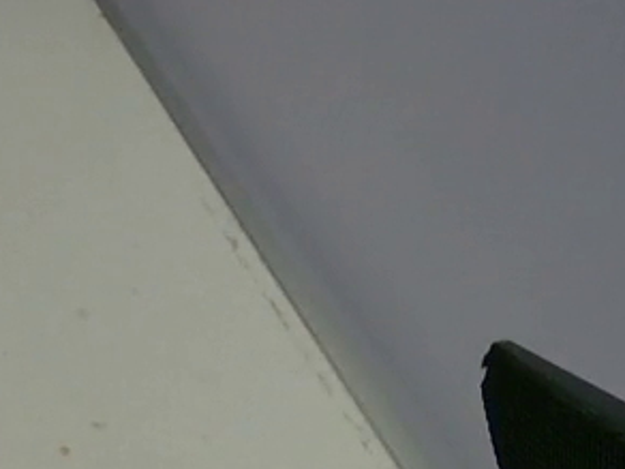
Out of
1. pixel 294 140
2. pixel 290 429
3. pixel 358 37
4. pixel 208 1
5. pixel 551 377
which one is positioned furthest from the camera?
pixel 208 1

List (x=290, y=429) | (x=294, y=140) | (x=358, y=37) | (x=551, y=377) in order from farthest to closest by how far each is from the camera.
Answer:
(x=294, y=140)
(x=358, y=37)
(x=290, y=429)
(x=551, y=377)

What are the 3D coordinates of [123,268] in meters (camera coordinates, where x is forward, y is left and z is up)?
(0.598, 0.137, -0.025)

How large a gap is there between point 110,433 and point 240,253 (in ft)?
0.66

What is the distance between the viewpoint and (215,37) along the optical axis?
2.510ft

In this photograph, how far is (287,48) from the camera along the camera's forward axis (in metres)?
0.68

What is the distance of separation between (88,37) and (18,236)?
298mm

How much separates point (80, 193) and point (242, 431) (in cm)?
23.4

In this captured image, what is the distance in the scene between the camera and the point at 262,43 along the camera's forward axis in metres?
0.71

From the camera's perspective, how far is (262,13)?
0.71 meters

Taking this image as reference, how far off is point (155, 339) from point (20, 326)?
0.291 ft

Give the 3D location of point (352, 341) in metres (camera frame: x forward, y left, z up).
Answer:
(0.626, -0.028, -0.079)

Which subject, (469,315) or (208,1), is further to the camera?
(208,1)

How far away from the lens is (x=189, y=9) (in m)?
0.80

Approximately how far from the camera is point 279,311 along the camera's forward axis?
622mm

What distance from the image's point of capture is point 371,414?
58.0 cm

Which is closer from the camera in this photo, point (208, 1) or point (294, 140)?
point (294, 140)

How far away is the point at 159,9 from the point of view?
2.761ft

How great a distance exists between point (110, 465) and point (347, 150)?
0.29m

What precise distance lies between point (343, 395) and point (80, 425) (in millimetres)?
184

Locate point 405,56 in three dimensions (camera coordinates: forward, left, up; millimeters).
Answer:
(580, -62, 120)

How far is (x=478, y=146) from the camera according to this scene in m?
0.54

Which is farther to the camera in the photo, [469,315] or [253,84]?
[253,84]
